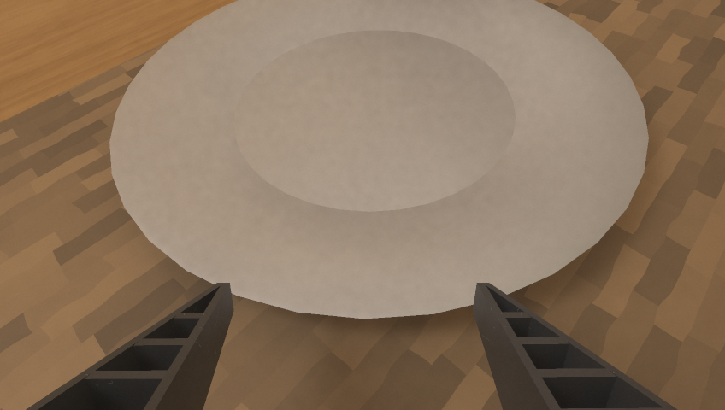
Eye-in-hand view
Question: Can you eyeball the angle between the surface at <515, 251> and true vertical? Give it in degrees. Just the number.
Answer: 77

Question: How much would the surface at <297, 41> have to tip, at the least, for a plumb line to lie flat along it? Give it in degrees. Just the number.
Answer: 74

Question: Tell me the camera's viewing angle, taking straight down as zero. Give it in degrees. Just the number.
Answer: 39

